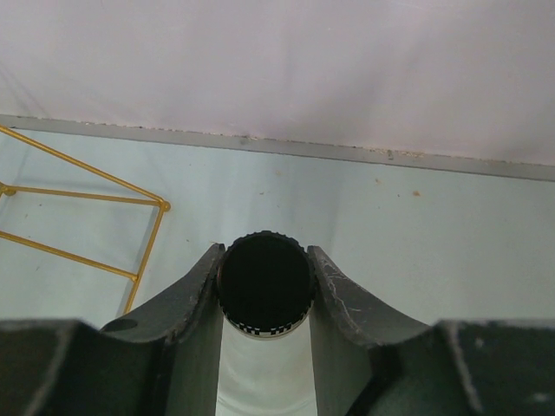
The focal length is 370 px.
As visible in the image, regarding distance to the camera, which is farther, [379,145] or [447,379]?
[379,145]

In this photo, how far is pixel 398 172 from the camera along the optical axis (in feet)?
1.389

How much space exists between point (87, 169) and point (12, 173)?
4.87 inches

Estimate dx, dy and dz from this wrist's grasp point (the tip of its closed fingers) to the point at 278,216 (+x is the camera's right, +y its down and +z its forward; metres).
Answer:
(0.005, -0.009, 0.256)

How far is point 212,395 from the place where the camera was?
10.1 cm

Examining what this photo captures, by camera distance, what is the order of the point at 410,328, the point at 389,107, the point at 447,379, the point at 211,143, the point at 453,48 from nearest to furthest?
1. the point at 447,379
2. the point at 410,328
3. the point at 453,48
4. the point at 389,107
5. the point at 211,143

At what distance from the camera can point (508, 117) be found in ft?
1.200

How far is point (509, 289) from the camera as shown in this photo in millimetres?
358

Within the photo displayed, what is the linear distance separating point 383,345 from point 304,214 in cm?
35.4

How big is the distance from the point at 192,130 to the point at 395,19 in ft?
0.891

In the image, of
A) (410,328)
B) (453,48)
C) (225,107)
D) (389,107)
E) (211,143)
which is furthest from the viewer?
(211,143)

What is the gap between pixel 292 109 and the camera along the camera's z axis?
0.408 metres

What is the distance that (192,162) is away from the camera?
1.452 feet

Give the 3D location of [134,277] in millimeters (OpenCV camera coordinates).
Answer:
(-145, 71, 377)

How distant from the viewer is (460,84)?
1.118ft

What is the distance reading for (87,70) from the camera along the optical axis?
0.407 metres

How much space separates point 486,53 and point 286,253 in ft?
0.992

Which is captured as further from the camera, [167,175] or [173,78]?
[167,175]

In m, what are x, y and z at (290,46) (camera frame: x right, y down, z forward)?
(0.012, -0.146, 0.336)

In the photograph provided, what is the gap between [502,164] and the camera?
16.63 inches

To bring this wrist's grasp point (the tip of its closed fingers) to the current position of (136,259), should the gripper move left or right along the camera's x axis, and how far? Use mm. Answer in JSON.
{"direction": "left", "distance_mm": 145}

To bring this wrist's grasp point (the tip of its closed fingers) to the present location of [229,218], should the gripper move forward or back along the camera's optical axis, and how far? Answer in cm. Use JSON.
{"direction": "forward", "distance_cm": 25.7}

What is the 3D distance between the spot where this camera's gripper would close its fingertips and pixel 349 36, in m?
0.244

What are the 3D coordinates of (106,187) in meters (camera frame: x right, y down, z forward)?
(-0.199, -0.024, 0.431)

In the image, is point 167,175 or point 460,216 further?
point 167,175

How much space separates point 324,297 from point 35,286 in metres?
0.390

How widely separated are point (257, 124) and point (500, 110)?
9.95 inches
